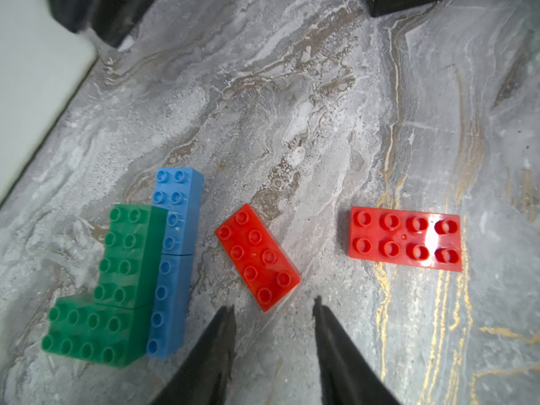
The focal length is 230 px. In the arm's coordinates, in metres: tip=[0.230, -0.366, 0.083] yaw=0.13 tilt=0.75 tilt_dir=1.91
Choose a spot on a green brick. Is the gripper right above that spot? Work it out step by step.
Green brick: at (128, 267)
Where the gripper would land: (294, 293)
Error right in the image ~ -0.104 m
Error up in the image ~ 0.018 m
Image right, in the arm's axes = (cos(yaw), sin(yaw)) = (cos(0.13), sin(0.13)) = (0.992, 0.130)
Image up, in the arm's axes = (-sin(yaw), cos(yaw)) = (-0.130, 0.992)
Move = error right * image right + error up * image up = -0.104 * (0.992, 0.130) + 0.018 * (-0.130, 0.992) = (-0.106, 0.004) m
Goal = tip + move = (0.230, -0.366) + (-0.106, 0.004) = (0.124, -0.362) m
Length of the move = sqrt((-0.106)**2 + 0.004**2) = 0.106 m
Lined up (within 0.02 m)? 0.106 >= 0.02, so no
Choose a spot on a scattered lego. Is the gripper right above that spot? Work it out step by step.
Scattered lego: at (409, 238)
Where the gripper would land: (294, 293)
Error right in the image ~ 0.075 m
Error up in the image ~ 0.034 m
Image right, in the arm's axes = (cos(yaw), sin(yaw)) = (cos(0.13), sin(0.13)) = (0.992, 0.130)
Image up, in the arm's axes = (-sin(yaw), cos(yaw)) = (-0.130, 0.992)
Move = error right * image right + error up * image up = 0.075 * (0.992, 0.130) + 0.034 * (-0.130, 0.992) = (0.070, 0.043) m
Goal = tip + move = (0.230, -0.366) + (0.070, 0.043) = (0.300, -0.323) m
Length of the move = sqrt(0.070**2 + 0.043**2) = 0.082 m
Lined up (within 0.02 m)? 0.082 >= 0.02, so no
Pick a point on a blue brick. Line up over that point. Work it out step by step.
Blue brick: at (180, 182)
Where the gripper would land: (294, 293)
Error right in the image ~ -0.085 m
Error up in the image ~ 0.077 m
Image right, in the arm's axes = (cos(yaw), sin(yaw)) = (cos(0.13), sin(0.13)) = (0.992, 0.130)
Image up, in the arm's axes = (-sin(yaw), cos(yaw)) = (-0.130, 0.992)
Move = error right * image right + error up * image up = -0.085 * (0.992, 0.130) + 0.077 * (-0.130, 0.992) = (-0.094, 0.065) m
Goal = tip + move = (0.230, -0.366) + (-0.094, 0.065) = (0.136, -0.301) m
Length of the move = sqrt((-0.094)**2 + 0.065**2) = 0.114 m
Lined up to begin with (within 0.02 m)? 0.114 >= 0.02, so no
